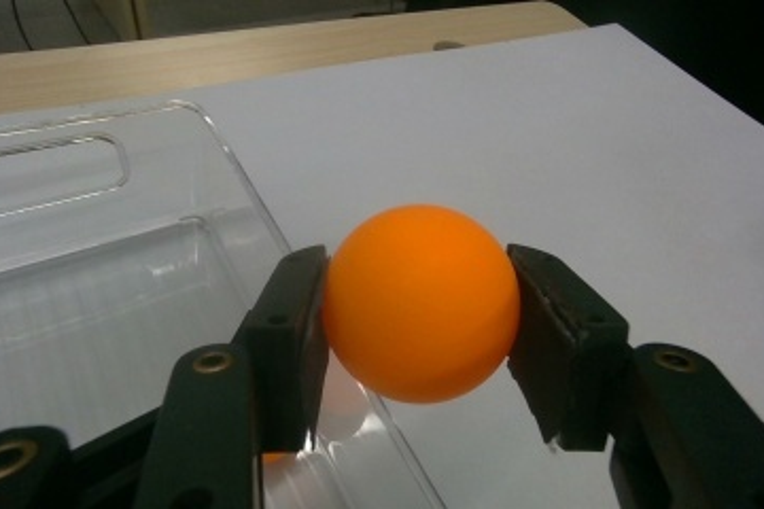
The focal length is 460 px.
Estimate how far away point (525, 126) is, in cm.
38.7
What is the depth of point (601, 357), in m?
0.067
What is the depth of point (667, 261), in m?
0.324
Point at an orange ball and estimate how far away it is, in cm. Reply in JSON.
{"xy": [423, 297], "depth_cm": 6.8}
